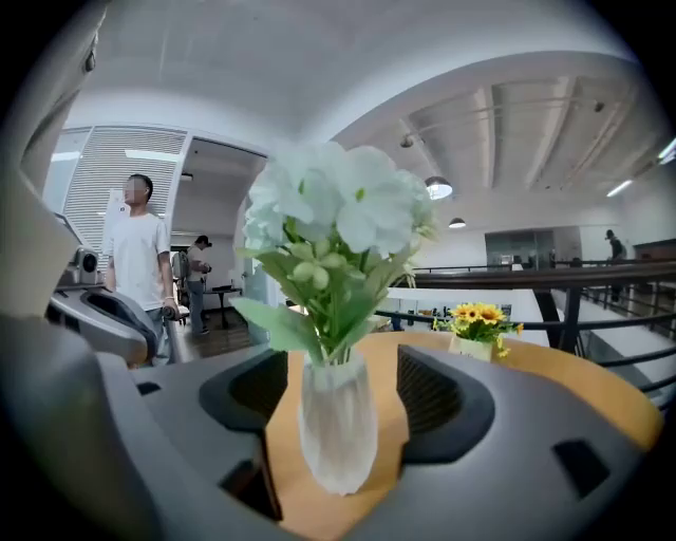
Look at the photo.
Can you tell how far point 246,276 is from the camera?
[a] 2.0 meters
[b] 4.1 meters

a

Work out how far point 376,378 is from point 207,227.
[a] 32.7 meters
[b] 8.5 meters
[c] 4.3 meters
[d] 16.7 meters

c

What margin of depth does point 209,309 have over point 376,378?
[a] 2.0 meters
[b] 4.5 meters
[c] 3.0 meters
[d] 6.8 meters

c

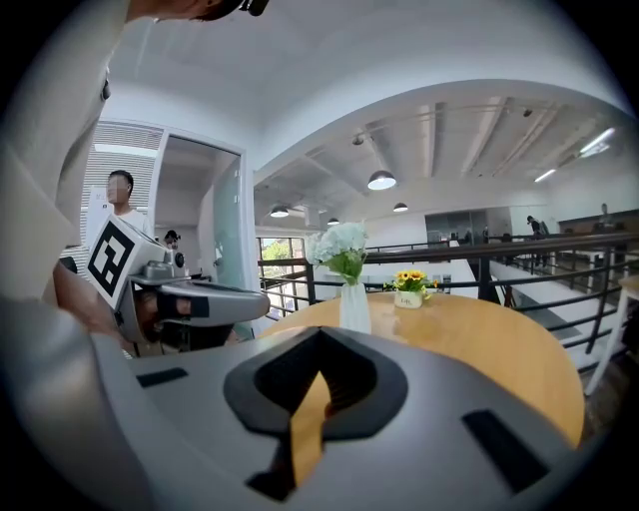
Can you tell how far point 423,194 is from the camera?
[a] 4.4 meters
[b] 7.7 meters

a

Work out how far point 295,117 is from point 351,122.
[a] 1.3 meters
[b] 0.7 meters
[c] 2.3 meters

b

What margin of depth does point 295,117 have over point 351,122?
[a] 0.6 meters
[b] 0.3 meters

b

